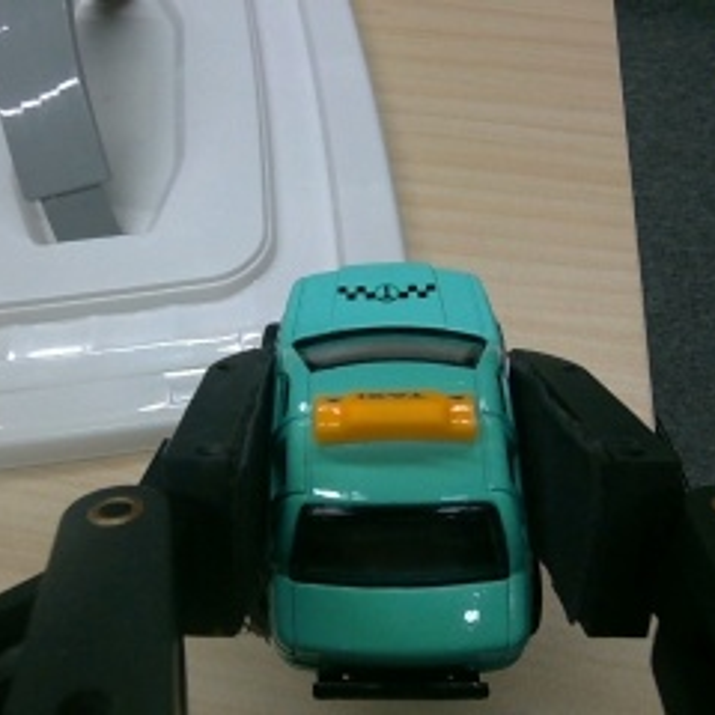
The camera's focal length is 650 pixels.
- For the teal toy taxi and the white lid to be equally far from the camera by moving only the white lid, should the white lid go away from the camera or toward the camera?
- Toward the camera.
- Taking the top-left corner as the origin, which would have the maximum y pixel coordinate, the white lid or the teal toy taxi?
- The teal toy taxi.
- To look directly at the white lid, should a person facing the camera head-on turn right or left?
- Right.
- To switch this shot from landscape to portrait, suppose you rotate it a quarter turn to the left, counterclockwise. Would the white lid then sit above or below the teal toy taxi?
- Below.
